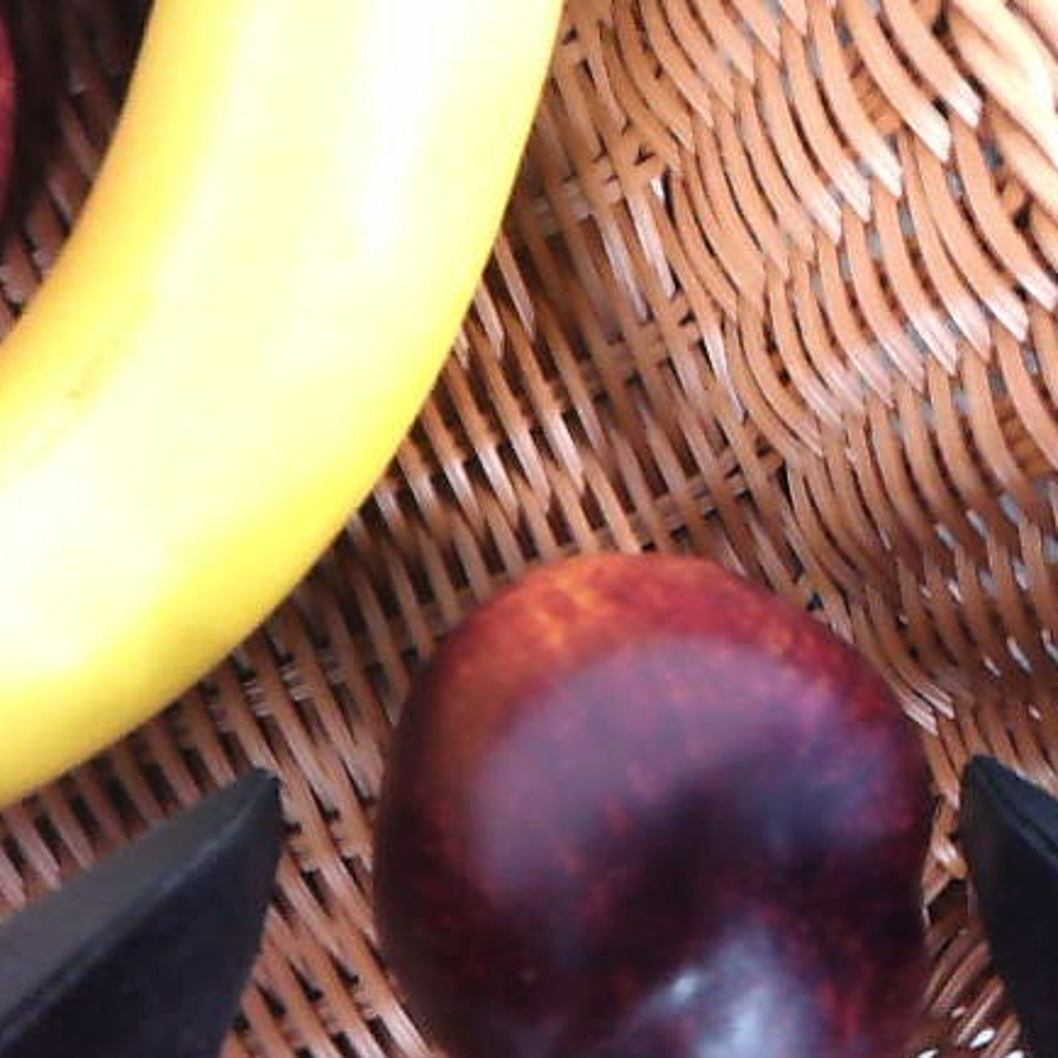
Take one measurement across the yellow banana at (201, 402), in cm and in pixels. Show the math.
Actual size ~ 4.1 cm
Endpoints: (34, 298), (361, 502)
Size in the image = sqrt((361 - 34)**2 + (502 - 298)**2) = 385 px
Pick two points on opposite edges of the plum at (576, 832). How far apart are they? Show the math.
Actual size ~ 5.4 cm
Endpoints: (376, 832), (930, 832)
Size in the image = 930 - 376 = 554 px
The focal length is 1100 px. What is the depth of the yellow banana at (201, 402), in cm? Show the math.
Depth = focal length * actual size / size in the image = 1100 * 4.1 / 385 = 11.7 cm
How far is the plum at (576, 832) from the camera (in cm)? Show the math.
Depth = focal length * actual size / size in the image = 1100 * 5.4 / 554 = 10.7 cm
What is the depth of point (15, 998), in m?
0.078
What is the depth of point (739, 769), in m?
0.100
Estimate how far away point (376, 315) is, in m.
0.115
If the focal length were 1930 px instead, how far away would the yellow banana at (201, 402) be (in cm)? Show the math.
Depth = focal length * actual size / size in the image = 1930 * 4.1 / 385 = 20.6 cm
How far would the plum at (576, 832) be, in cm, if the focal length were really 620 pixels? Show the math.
Depth = focal length * actual size / size in the image = 620 * 5.4 / 554 = 6.0 cm
